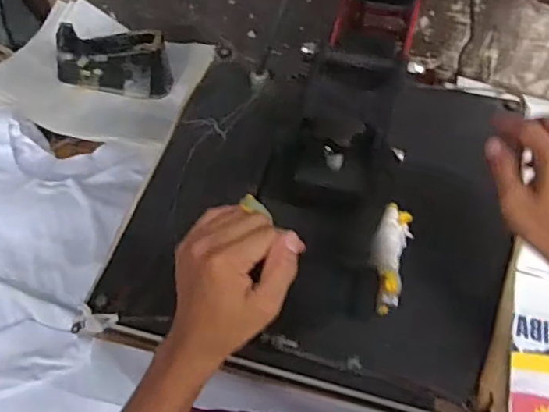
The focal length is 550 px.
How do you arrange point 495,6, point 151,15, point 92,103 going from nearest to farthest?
point 495,6 → point 92,103 → point 151,15

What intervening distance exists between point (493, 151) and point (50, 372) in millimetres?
609

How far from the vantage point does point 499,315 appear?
49.7cm

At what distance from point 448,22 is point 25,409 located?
89.3cm

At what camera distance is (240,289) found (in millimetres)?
380

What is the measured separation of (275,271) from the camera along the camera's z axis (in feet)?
1.262

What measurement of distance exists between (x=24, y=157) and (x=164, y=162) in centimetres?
41.7

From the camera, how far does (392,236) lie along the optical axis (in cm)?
45.5

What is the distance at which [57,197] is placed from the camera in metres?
0.859

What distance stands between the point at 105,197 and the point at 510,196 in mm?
622

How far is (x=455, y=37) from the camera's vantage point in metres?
0.967

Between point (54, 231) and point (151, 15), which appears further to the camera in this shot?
point (151, 15)

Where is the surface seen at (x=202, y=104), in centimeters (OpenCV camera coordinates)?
(-8.5, -12.0, 64.7)

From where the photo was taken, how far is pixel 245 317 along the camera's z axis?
38.5cm

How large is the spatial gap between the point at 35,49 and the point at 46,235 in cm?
46.0

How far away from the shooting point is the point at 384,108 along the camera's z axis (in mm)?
564

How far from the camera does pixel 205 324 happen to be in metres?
0.389

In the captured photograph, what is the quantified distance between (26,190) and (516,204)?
0.723m

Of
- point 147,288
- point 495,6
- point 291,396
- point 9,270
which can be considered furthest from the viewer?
point 495,6

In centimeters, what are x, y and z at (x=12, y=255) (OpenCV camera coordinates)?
(-38.6, 7.3, 80.9)

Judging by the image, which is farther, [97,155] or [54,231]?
[97,155]

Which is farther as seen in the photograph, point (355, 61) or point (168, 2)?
point (168, 2)

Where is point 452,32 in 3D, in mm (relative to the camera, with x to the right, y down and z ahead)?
(313, -305, 963)
